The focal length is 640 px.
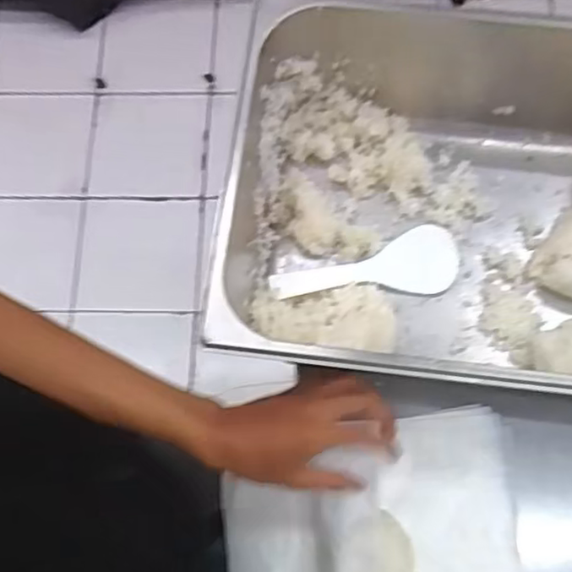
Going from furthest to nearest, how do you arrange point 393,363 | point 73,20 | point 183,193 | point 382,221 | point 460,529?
point 73,20
point 183,193
point 382,221
point 460,529
point 393,363

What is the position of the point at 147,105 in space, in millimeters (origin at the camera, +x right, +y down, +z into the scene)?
(-355, -461, 1805)

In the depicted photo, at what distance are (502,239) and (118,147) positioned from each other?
4.388 ft

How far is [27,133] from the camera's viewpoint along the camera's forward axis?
181.3 cm

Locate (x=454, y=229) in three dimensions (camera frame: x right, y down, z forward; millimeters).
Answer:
(173, -55, 651)

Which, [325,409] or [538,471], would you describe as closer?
[325,409]

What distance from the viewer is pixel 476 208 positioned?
654 mm

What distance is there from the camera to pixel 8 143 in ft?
5.938

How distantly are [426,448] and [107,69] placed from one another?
1.563 meters

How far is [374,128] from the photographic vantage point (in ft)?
2.206

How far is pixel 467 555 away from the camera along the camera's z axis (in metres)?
0.549

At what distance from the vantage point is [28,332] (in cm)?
44.9

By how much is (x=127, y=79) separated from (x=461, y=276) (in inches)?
56.03

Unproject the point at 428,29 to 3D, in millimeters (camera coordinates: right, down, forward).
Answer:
(128, -220, 591)

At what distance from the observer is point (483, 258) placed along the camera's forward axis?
64.2 centimetres

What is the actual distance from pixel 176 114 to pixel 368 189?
1.228 metres

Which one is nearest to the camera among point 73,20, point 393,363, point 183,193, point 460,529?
point 393,363

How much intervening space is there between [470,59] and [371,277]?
216 millimetres

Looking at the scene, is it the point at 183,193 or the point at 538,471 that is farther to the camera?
the point at 183,193

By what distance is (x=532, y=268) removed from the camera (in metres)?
0.618

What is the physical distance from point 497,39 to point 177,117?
51.63 inches

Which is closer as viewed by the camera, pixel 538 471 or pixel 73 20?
pixel 538 471

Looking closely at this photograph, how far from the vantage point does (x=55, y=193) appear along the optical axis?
172.2 cm
